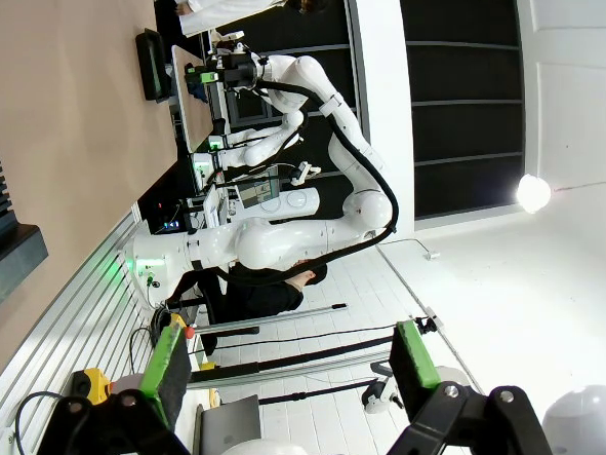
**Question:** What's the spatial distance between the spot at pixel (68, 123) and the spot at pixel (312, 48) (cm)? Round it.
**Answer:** 473 cm

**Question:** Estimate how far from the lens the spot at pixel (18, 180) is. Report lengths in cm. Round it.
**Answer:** 29 cm

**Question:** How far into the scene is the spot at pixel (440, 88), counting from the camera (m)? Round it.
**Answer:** 4.98 m

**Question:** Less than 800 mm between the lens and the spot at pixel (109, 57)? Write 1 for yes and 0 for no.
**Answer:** 1

